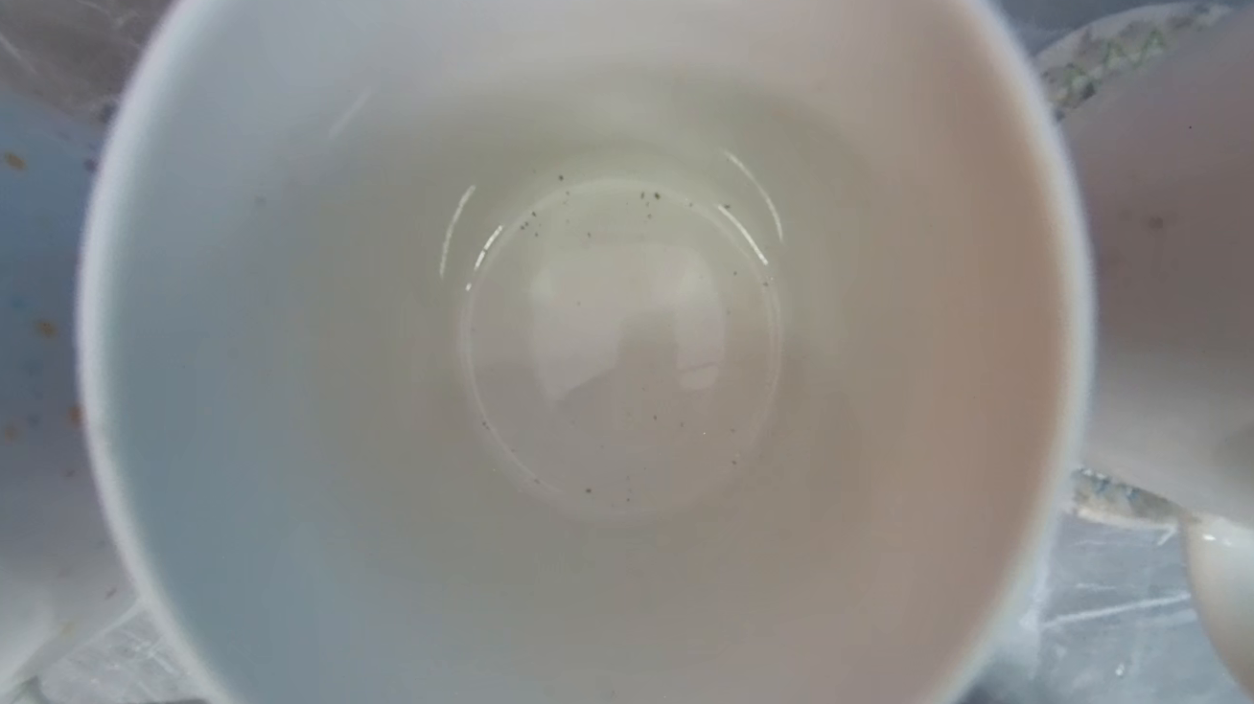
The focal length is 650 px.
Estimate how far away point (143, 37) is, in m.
0.152
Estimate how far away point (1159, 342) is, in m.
0.092
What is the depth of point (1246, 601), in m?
0.122
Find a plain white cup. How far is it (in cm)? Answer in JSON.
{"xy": [590, 313], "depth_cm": 13.5}
